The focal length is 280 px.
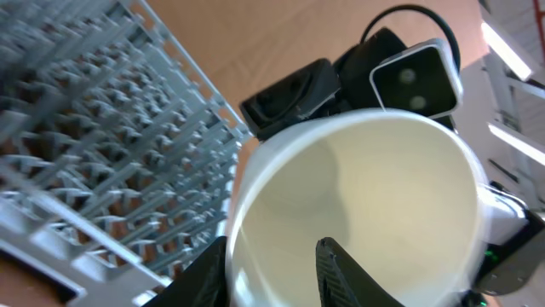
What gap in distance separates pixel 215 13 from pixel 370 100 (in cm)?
67.8

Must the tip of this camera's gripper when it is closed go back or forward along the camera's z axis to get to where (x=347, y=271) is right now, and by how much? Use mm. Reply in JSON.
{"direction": "back", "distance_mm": 27}

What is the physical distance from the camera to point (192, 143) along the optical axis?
596mm

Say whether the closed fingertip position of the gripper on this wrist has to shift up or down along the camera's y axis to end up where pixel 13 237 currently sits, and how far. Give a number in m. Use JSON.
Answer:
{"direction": "down", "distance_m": 0.035}

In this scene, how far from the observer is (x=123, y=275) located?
258 millimetres

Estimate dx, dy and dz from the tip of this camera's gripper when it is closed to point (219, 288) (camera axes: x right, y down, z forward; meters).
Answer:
(-0.014, 0.002, -0.022)

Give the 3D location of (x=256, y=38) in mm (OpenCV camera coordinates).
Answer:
(-49, -319, 762)

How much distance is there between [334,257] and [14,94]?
424mm

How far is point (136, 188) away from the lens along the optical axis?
41.6 cm

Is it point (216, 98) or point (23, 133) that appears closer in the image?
point (23, 133)

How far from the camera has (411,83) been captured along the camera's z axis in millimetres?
170

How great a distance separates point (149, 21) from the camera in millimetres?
580

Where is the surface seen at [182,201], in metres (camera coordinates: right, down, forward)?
(-0.162, 0.083, 0.488)

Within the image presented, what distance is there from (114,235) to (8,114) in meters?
0.178

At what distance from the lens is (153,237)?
1.307ft

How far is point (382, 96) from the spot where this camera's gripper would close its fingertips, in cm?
13.1

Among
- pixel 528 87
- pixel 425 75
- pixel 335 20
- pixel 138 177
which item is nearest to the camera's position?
pixel 425 75

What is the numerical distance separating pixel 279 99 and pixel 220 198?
0.450m

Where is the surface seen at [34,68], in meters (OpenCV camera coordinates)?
(-0.319, -0.114, 0.364)

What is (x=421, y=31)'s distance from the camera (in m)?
0.716

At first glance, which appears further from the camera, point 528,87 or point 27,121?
point 528,87

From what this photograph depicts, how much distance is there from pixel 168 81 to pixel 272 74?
305 millimetres

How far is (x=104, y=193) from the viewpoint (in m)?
0.358

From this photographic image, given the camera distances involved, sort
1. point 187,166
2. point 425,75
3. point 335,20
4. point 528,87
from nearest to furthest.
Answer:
point 425,75 → point 187,166 → point 335,20 → point 528,87

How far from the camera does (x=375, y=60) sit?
17.8 centimetres

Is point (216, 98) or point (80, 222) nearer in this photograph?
point (80, 222)

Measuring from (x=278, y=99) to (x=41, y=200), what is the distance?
0.202 meters
